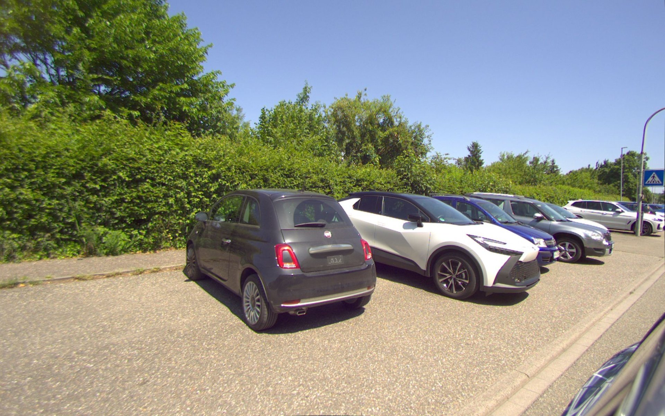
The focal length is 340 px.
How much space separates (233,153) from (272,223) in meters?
5.53

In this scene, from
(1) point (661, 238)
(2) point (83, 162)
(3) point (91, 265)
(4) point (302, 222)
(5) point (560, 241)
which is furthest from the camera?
(1) point (661, 238)

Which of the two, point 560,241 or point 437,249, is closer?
point 437,249

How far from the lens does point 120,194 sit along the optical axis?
22.4 feet

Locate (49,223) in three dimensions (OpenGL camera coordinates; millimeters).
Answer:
(-5057, -337, -6230)

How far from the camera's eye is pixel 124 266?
5822mm

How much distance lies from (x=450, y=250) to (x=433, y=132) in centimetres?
1786

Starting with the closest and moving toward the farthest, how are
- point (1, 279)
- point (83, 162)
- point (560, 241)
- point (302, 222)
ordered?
point (302, 222) < point (1, 279) < point (83, 162) < point (560, 241)

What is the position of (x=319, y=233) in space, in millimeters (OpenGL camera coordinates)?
(-100, -317, -3894)

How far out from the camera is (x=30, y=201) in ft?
19.9

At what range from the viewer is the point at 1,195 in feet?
18.6

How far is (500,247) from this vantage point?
16.3ft

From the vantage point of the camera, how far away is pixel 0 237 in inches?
235

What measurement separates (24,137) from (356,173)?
829 centimetres

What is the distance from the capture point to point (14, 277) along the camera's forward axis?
4.76 m

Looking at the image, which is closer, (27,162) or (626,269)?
(27,162)

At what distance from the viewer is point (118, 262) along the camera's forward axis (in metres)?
6.08

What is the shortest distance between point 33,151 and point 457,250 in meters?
7.49

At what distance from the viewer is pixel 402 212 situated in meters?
7.06

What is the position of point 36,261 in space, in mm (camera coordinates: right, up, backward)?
(-5024, -956, -5927)

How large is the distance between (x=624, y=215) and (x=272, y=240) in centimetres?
2184

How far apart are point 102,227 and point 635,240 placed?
62.9ft

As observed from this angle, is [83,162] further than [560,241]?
No
